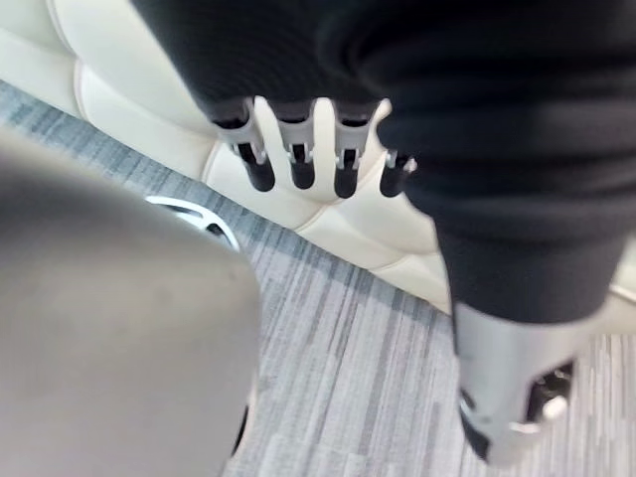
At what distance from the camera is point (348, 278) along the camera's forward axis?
698 mm

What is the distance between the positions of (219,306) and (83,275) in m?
0.07

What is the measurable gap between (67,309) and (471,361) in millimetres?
127

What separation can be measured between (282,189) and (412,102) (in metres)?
0.45

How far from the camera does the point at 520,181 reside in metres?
0.05

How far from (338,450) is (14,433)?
2.127 ft

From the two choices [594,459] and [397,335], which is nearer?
[397,335]

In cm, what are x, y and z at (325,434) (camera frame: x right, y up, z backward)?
(-0.1, -37.5, -60.5)

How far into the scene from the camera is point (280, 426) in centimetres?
56.8

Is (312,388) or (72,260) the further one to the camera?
(312,388)

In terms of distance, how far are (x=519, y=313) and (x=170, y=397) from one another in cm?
13.7

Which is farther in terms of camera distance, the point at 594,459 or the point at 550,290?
the point at 594,459

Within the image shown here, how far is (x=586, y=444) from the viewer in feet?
3.14

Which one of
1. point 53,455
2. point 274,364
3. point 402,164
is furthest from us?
point 274,364

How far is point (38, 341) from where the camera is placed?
92 millimetres

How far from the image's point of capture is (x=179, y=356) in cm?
13.7

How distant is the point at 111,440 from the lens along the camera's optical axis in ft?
0.35

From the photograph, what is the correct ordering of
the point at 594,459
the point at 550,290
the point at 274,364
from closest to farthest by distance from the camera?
the point at 550,290, the point at 274,364, the point at 594,459

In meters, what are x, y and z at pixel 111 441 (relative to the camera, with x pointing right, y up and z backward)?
(-0.076, -0.069, -0.107)

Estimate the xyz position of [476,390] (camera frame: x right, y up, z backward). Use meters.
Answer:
(0.042, -0.040, -0.084)

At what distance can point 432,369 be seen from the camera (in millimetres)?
762

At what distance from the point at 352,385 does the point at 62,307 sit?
635 mm

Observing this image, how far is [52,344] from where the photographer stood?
0.10 meters
